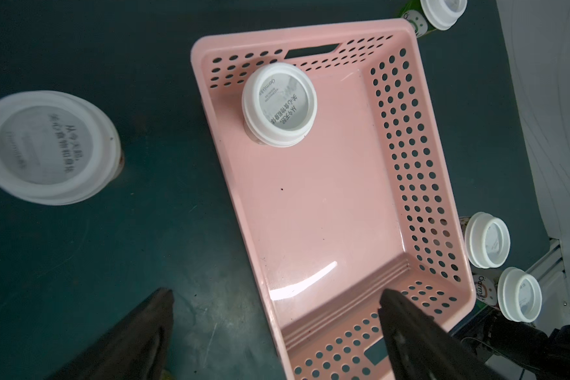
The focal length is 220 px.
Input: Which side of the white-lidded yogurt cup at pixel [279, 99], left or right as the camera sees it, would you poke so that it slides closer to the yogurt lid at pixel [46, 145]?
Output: right
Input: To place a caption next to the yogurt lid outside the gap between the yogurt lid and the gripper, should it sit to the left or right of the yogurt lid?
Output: left
